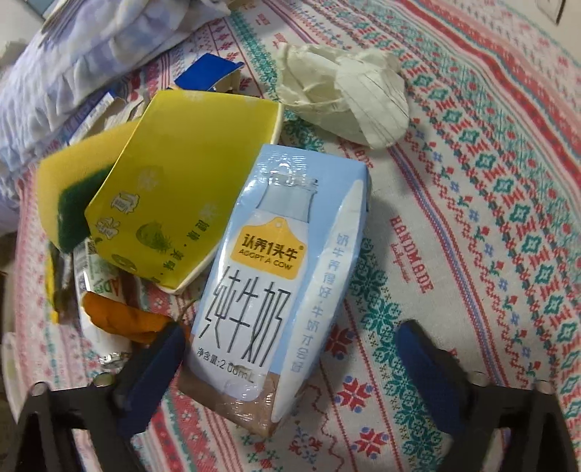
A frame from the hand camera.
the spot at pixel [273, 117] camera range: 0.129 meters
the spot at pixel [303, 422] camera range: 0.103 meters
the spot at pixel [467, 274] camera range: 0.100 meters
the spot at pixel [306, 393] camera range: 0.108 meters
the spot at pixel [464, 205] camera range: 0.108 meters
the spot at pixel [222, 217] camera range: 0.132 meters
